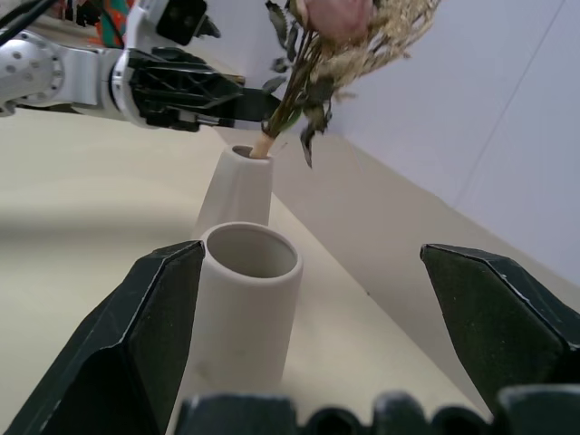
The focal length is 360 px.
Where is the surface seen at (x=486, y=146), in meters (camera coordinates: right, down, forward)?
(0.352, -0.128, 0.628)

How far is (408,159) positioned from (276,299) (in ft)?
2.097

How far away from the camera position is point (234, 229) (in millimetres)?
214

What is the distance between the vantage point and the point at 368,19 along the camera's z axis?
23.4 cm

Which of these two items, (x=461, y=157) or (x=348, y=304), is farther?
(x=461, y=157)

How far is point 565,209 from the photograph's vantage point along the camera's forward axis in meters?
0.536

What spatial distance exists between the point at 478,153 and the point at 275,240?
56.4 cm

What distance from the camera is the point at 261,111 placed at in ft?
0.897

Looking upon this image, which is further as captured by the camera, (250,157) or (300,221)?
(300,221)

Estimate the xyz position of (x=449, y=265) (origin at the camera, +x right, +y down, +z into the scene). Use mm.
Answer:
(40, 12, 89)

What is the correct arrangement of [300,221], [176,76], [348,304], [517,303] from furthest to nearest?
[300,221]
[348,304]
[176,76]
[517,303]

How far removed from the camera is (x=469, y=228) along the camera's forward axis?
0.673 m

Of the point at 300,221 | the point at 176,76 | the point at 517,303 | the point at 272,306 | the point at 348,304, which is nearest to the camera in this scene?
the point at 517,303

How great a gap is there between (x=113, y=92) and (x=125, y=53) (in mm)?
32

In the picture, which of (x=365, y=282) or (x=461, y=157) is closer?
(x=365, y=282)

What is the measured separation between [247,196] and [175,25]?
5.95 inches

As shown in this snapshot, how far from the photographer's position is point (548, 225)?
55.4cm

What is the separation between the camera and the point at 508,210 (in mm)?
601

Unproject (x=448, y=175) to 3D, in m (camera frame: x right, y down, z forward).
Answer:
(0.309, -0.083, 0.685)

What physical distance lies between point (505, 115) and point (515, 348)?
65.7 centimetres

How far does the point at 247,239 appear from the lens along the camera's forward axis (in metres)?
0.218

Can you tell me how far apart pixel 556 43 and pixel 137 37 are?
59.9cm

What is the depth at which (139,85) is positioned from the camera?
27.9cm
